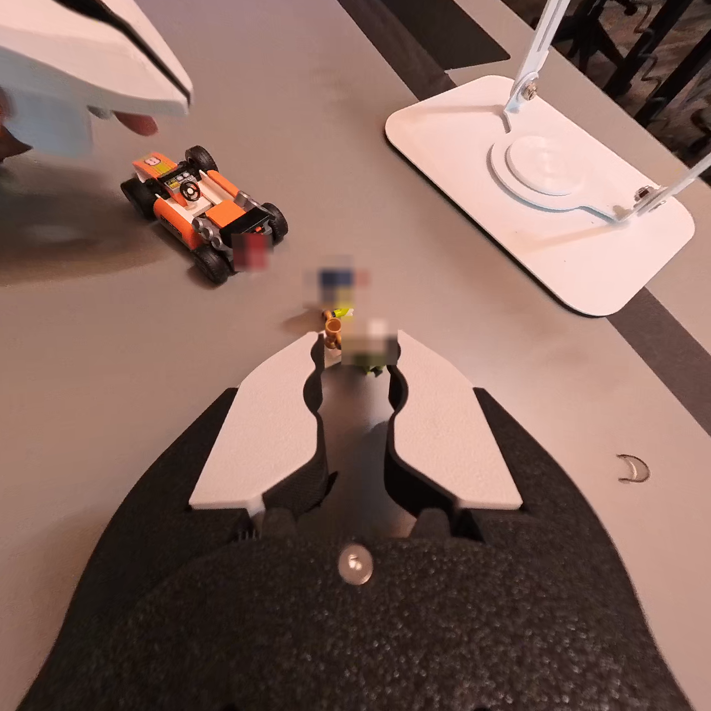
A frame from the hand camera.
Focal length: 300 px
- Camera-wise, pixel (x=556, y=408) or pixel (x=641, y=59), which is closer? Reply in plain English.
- Should be pixel (x=556, y=408).
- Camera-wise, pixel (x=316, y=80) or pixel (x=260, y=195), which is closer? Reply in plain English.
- Should be pixel (x=260, y=195).
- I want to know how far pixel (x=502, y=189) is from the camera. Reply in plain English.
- That's 227 mm.
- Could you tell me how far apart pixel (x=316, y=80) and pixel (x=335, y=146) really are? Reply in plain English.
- I'd say 83 mm.
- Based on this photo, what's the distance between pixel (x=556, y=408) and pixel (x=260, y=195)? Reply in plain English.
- My estimate is 231 mm.
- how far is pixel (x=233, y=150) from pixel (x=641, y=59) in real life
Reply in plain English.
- Roughly 1968 mm in a straight line.
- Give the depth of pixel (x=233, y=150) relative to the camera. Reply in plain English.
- Pixel (x=233, y=150) sits about 217 mm away.
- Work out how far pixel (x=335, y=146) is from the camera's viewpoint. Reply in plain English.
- Pixel (x=335, y=146) sits about 230 mm away.
